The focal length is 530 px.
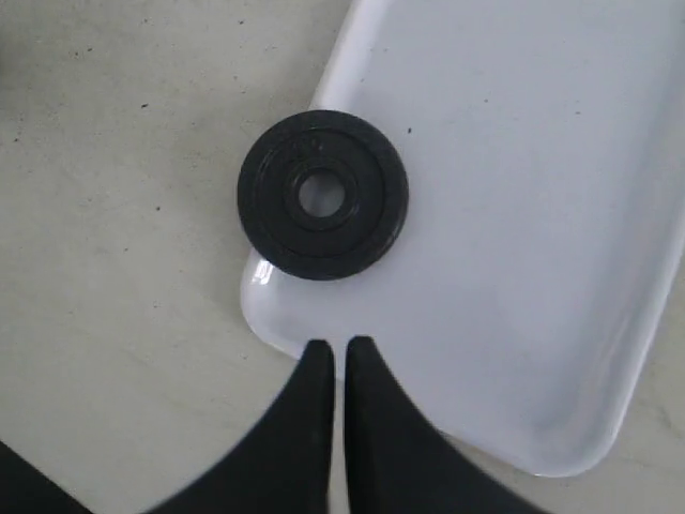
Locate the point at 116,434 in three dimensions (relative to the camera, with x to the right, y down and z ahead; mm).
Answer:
(-132, 118, 313)

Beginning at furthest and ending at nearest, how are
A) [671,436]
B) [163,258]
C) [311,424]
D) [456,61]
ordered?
[163,258] > [456,61] > [671,436] > [311,424]

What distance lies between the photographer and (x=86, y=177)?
347 millimetres

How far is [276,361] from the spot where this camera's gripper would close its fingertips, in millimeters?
182

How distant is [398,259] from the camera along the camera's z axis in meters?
0.285

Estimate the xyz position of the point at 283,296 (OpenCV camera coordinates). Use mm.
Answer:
(-33, 35, 298)

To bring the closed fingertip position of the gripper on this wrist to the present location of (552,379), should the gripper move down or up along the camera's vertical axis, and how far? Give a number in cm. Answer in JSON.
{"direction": "down", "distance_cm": 3.9}

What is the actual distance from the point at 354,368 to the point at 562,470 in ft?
0.646

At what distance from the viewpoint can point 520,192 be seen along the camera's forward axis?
0.275m

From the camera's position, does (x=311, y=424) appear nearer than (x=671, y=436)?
Yes

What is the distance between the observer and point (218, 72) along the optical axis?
13.17 inches

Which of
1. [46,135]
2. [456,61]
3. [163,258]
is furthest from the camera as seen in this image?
[46,135]

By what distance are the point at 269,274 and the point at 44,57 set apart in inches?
9.19

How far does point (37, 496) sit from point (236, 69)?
28.7 centimetres

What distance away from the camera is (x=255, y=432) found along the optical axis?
79mm

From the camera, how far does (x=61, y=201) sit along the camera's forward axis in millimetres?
349

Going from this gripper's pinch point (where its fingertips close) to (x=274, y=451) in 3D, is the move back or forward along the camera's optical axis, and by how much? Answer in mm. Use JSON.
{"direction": "back", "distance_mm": 47}

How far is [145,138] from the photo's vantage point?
0.340 m

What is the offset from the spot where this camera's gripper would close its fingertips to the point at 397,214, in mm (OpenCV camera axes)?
(30, -42, 155)

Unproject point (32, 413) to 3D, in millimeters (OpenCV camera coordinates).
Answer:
(-191, 111, 329)

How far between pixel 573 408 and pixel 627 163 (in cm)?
12.3

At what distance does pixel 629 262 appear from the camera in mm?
257

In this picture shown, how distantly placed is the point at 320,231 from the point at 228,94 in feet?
0.378

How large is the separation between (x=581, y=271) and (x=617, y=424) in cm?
7.1

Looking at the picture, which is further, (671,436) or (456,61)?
(456,61)

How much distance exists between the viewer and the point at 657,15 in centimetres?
27.2

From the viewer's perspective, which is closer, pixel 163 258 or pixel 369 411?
pixel 369 411
